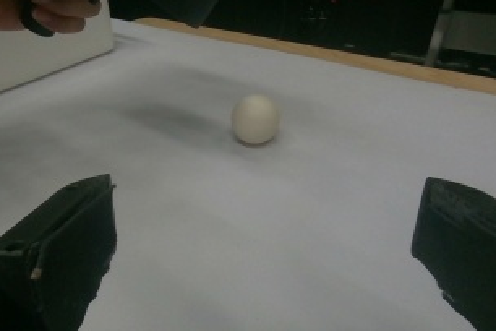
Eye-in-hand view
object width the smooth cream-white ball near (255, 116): 3.7 centimetres
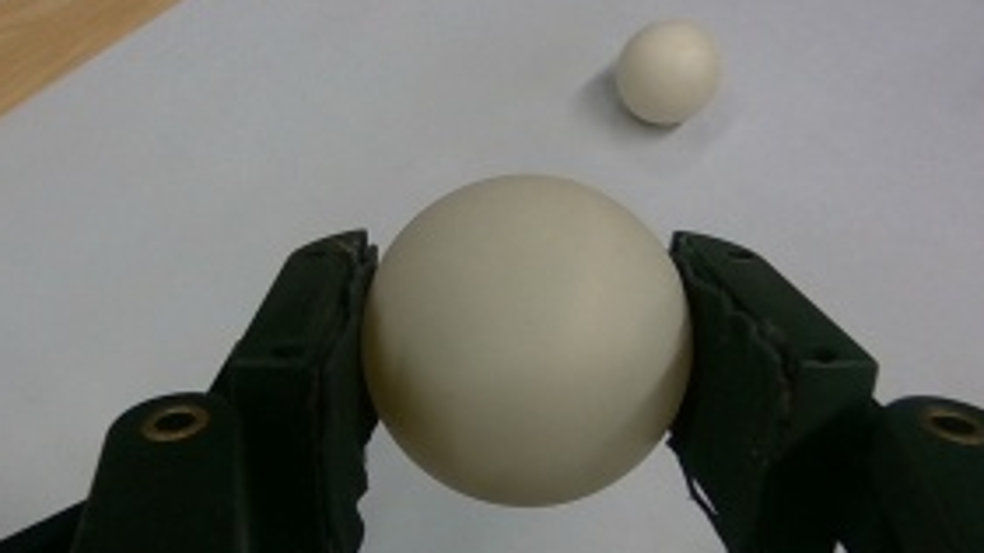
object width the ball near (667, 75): 3.8 centimetres
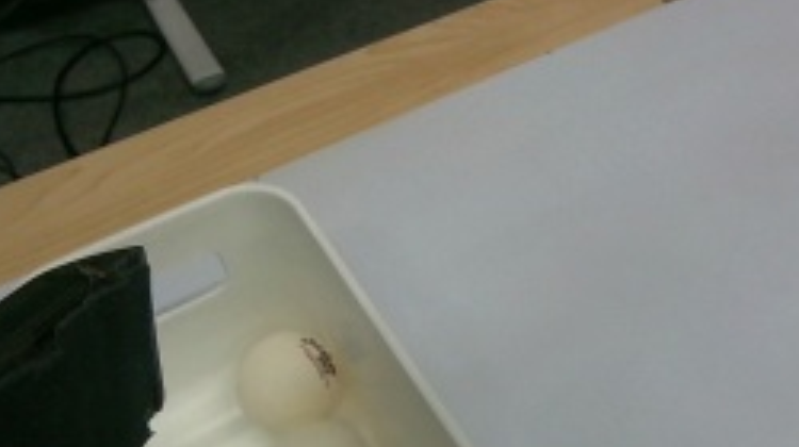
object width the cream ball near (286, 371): 3.7 centimetres
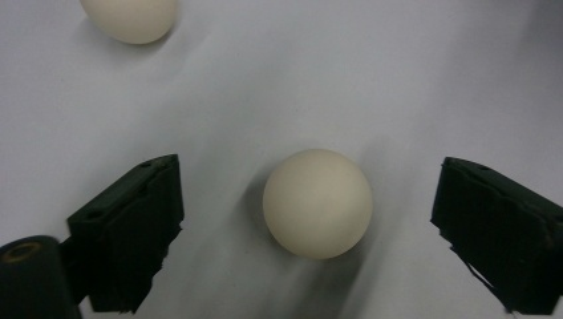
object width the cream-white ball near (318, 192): 3.8 centimetres
